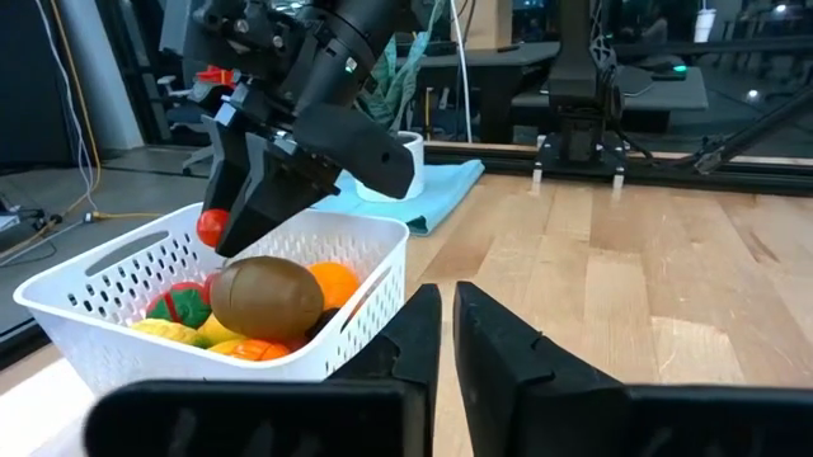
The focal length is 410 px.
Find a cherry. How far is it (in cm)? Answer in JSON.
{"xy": [214, 227], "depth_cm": 24.8}
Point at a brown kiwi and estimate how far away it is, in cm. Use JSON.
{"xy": [264, 298], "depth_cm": 21.9}
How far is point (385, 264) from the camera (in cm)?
23.1
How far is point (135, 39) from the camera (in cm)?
391.8
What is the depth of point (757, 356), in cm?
26.6
